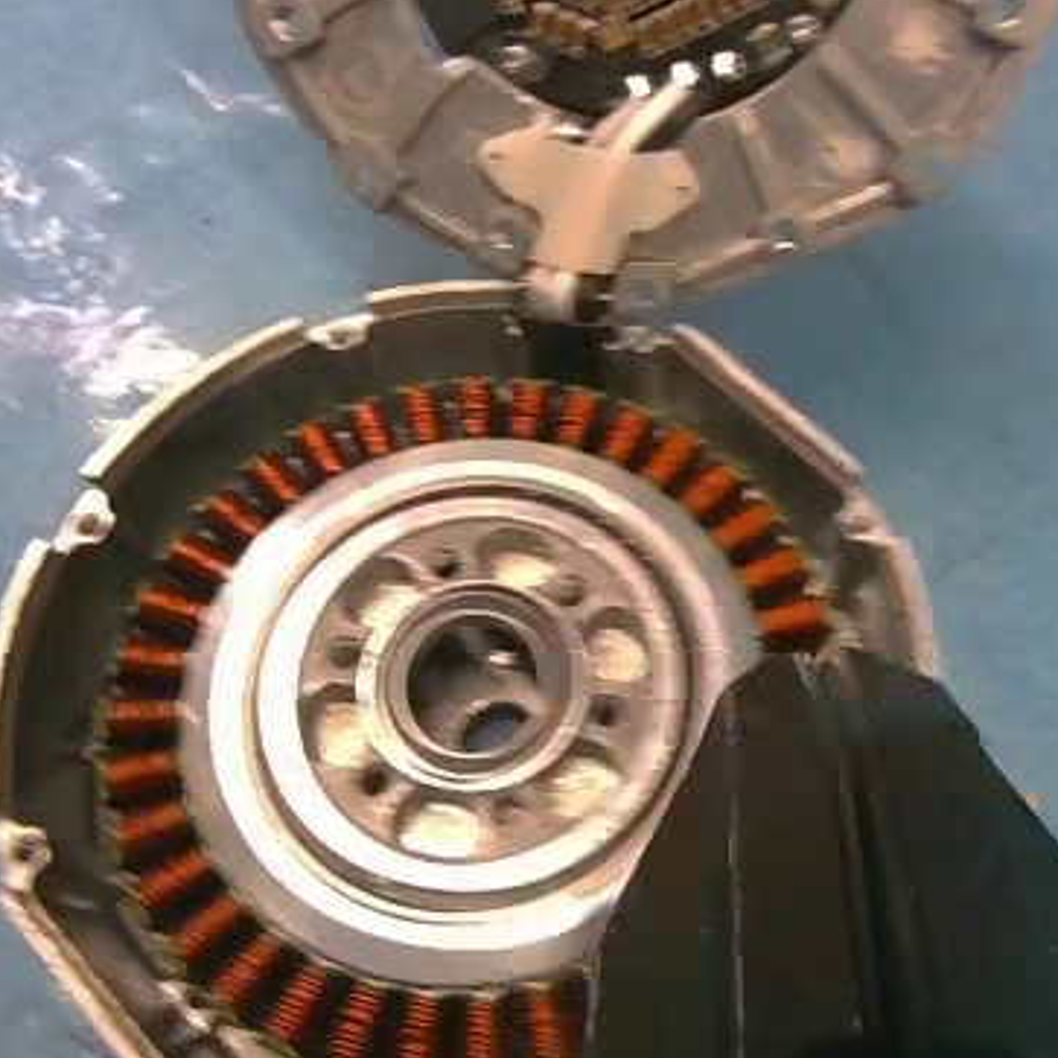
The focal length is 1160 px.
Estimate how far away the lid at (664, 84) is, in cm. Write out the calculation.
Real size ≈ 8.3 cm
Opposite edges: (281, 84), (1018, 84)
Size in pixels = 1018 - 281 = 737 px
Distance from the camera = focal length * real size / size in pixels = 1160 * 8.3 / 737 = 13.1 cm
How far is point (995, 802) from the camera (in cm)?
7.3
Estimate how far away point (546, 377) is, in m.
0.145
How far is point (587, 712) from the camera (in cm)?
13.1
